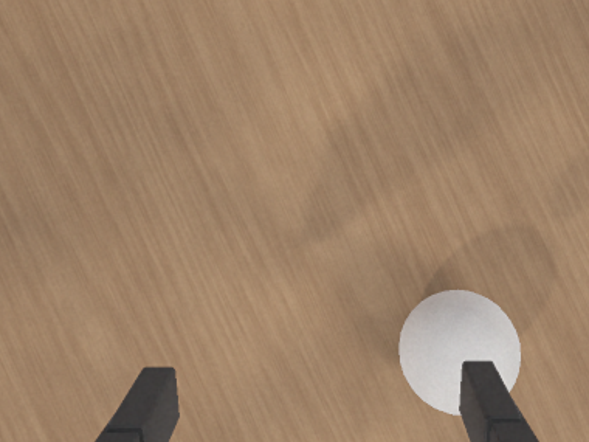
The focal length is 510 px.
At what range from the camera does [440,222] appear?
7.43 inches

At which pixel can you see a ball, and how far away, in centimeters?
(453, 341), 15.2 centimeters

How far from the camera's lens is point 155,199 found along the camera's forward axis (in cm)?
18.6

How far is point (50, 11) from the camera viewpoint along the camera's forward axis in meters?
0.184

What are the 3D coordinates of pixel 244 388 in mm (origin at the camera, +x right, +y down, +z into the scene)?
(-17, 58, 188)

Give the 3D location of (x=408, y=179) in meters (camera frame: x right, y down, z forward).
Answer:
(0.043, -0.016, 0.188)

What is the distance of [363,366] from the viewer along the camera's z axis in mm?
189

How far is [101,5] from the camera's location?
0.185m

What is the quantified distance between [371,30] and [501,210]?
84 millimetres

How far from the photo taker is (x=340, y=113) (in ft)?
0.614

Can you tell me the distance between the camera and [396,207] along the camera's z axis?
18.8 centimetres

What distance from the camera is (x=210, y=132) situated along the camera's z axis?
18.6cm
